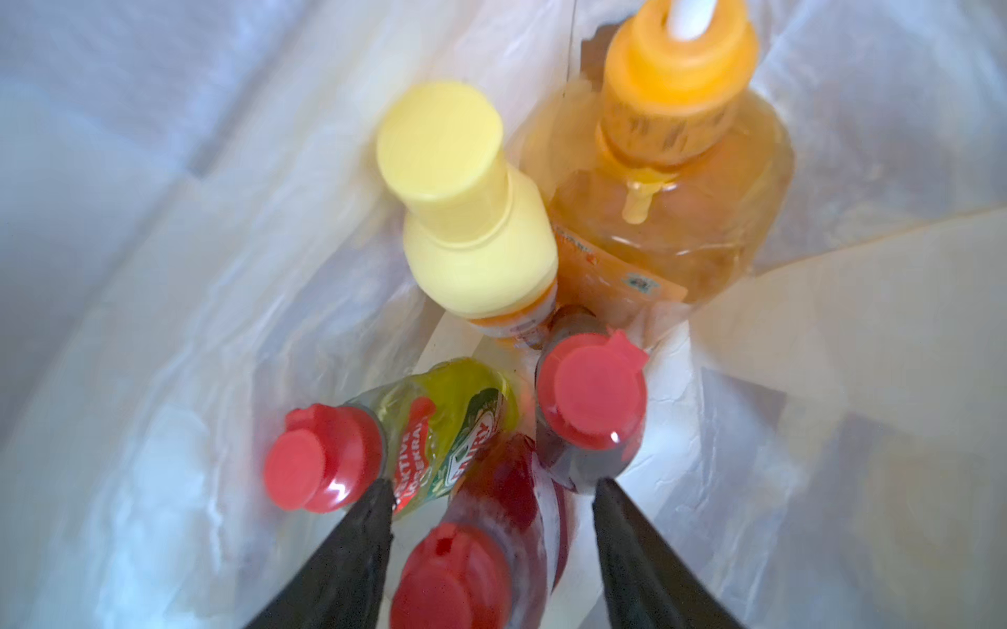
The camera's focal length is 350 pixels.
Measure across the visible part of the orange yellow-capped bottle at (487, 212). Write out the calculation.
True size ≈ 4.4 cm
Opposite edges: (403, 239), (540, 196)
Size in the image = √((540 − 403)² + (239 − 196)²) = 144 px
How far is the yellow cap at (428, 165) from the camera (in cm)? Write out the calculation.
True size ≈ 2.7 cm
Opposite edges: (380, 170), (503, 159)
Size in the image = √((503 − 380)² + (170 − 159)²) = 123 px
Depth = focal length × true size ÷ size in the image = 350 × 2.7 ÷ 123 = 7.7 cm
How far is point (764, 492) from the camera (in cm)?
15.7
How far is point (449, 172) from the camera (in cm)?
7.6
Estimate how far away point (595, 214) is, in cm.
11.7
